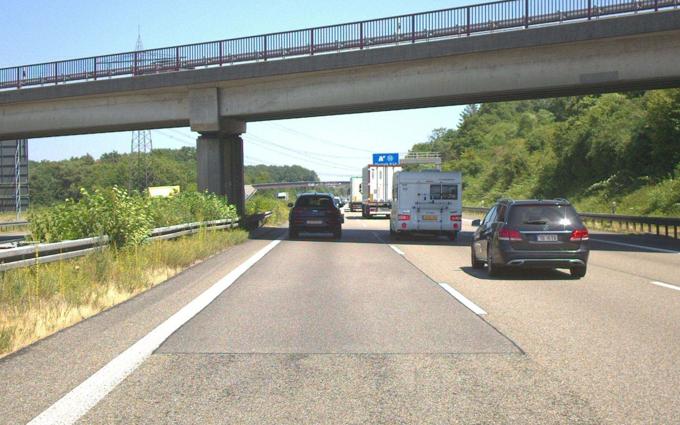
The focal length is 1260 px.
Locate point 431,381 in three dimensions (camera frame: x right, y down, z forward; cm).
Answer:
(76, 140, 1046)

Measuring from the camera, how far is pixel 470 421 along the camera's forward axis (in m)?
8.70

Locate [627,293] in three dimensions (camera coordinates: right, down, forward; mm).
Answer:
(4586, 1277, 20028)

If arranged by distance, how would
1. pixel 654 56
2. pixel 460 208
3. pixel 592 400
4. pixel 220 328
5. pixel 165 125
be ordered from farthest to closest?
pixel 165 125 > pixel 460 208 > pixel 654 56 > pixel 220 328 > pixel 592 400

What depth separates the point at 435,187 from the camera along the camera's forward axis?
42.7 metres

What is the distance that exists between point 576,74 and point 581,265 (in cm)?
1773

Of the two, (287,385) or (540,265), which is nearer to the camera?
(287,385)

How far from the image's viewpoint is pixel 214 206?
139 ft

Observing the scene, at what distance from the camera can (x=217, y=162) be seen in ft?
166

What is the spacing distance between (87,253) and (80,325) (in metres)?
7.37

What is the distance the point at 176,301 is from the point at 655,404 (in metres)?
10.1

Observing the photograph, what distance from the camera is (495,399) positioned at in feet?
31.2

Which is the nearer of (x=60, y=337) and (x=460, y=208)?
(x=60, y=337)

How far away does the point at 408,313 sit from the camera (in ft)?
54.3

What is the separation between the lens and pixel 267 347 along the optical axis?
12.8 m

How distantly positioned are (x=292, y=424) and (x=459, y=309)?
9.01 meters

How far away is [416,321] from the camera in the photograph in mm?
15495

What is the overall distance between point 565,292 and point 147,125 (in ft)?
131

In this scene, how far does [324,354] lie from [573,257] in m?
10.5

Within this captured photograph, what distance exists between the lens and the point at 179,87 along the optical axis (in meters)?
49.8

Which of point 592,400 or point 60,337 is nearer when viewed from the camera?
point 592,400

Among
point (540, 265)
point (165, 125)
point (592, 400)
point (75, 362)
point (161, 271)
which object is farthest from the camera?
point (165, 125)

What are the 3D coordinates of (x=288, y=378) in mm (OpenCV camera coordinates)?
(-434, 1392, 10606)
